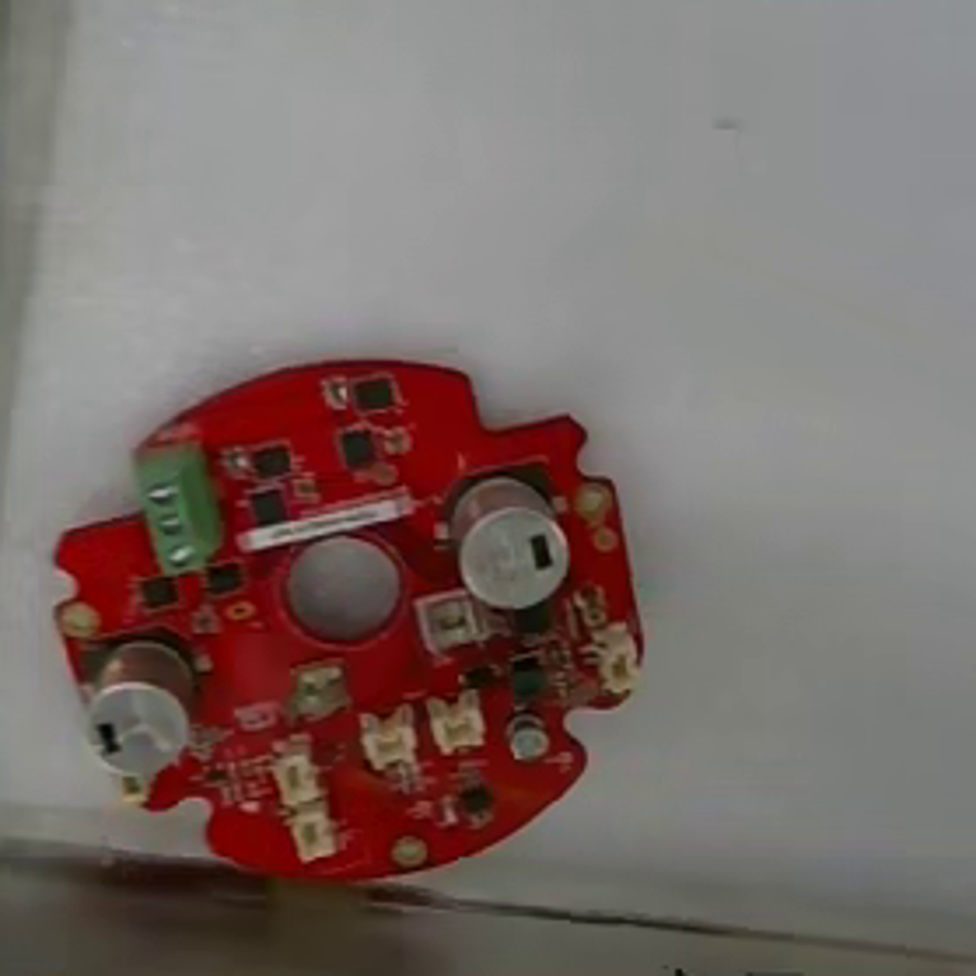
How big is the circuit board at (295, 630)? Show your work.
Physical size ≈ 9.1 cm
Endpoints: (71, 668), (627, 575)
Apparent size = √((627 − 71)² + (668 − 575)²) = 564 px
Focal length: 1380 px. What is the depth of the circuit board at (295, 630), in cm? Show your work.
Depth = focal length × physical size ÷ apparent size = 1380 × 9.1 ÷ 564 = 22.3 cm
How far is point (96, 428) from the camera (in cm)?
21.3
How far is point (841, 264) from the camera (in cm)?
21.4
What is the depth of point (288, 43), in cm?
19.3
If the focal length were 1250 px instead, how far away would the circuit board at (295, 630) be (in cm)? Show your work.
Depth = focal length × physical size ÷ apparent size = 1250 × 9.1 ÷ 564 = 20.2 cm
